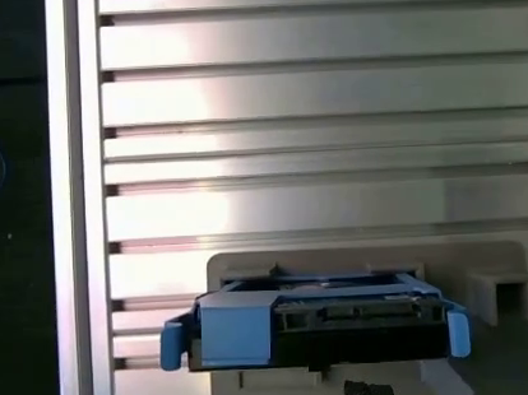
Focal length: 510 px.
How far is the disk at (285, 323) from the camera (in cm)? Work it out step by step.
Physical size ≈ 11.2 cm
Opposite edges: (162, 327), (467, 318)
Size in the image = √((467 − 162)² + (327 − 318)²) = 305 px
Distance from the camera = focal length × physical size ÷ size in the image = 510 × 11.2 ÷ 305 = 18.7 cm
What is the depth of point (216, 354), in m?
0.187
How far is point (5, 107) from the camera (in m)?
1.162
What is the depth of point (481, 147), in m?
0.354
